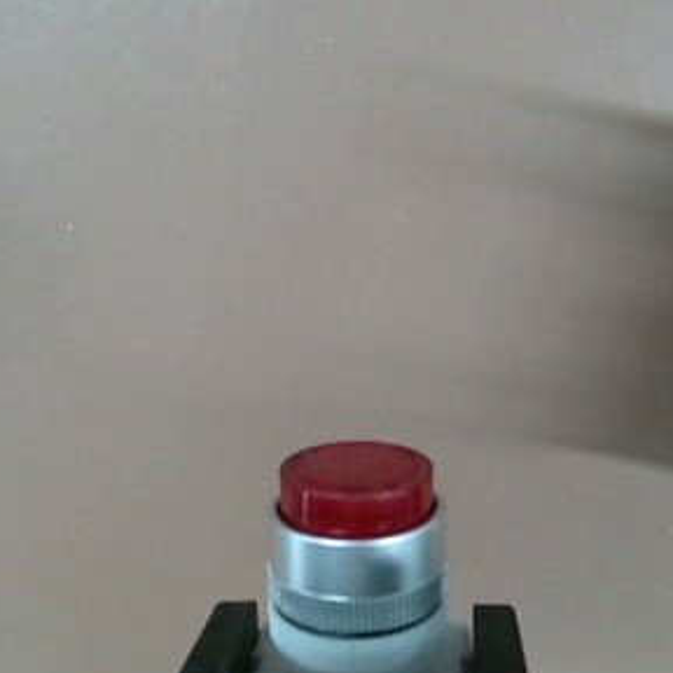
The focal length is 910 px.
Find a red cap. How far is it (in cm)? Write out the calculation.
Position in the image: (356, 491)
Edges: (281, 490), (433, 490)
Span in pixels = 433 − 281 = 152 px
Physical span ≈ 2.3 cm
Distance from the camera = focal length × physical span ÷ span in pixels = 910 × 2.3 ÷ 152 = 13.8 cm
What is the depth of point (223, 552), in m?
0.48
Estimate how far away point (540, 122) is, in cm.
42.3
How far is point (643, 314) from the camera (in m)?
0.46
